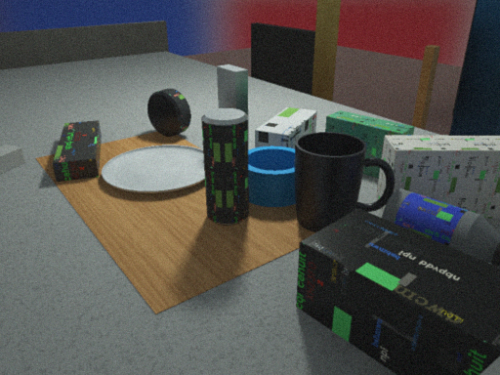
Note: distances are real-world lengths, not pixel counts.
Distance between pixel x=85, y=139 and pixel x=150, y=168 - 0.134 meters
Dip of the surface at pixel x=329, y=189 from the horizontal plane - 88 deg
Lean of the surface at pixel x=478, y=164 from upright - 0 deg
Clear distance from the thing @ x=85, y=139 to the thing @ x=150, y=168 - 0.007 meters
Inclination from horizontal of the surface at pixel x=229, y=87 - 90 deg
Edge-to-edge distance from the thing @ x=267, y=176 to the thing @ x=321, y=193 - 0.013 meters
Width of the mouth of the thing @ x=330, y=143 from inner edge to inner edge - 0.075 meters
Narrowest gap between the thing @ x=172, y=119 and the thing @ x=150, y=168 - 0.054 meters
